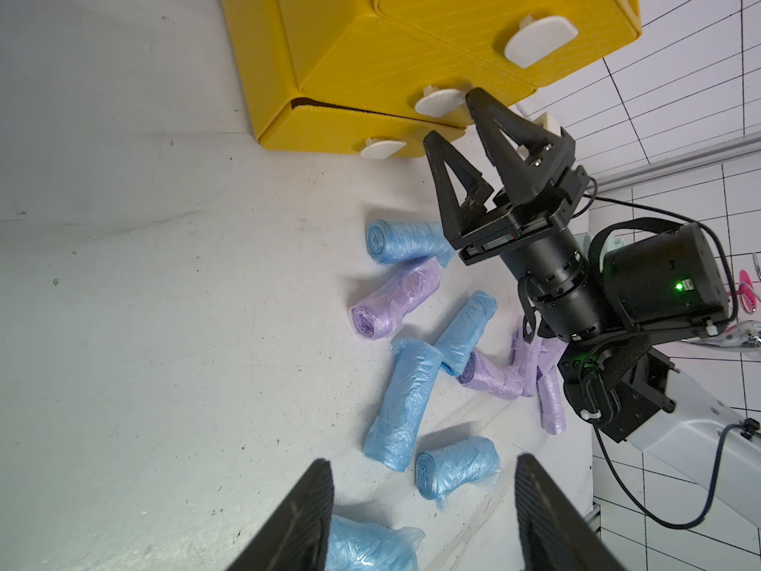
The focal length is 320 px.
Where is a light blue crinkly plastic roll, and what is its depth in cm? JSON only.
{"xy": [396, 425], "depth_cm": 28.8}
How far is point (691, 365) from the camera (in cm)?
64.3
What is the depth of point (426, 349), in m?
0.323
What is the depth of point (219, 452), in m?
0.216
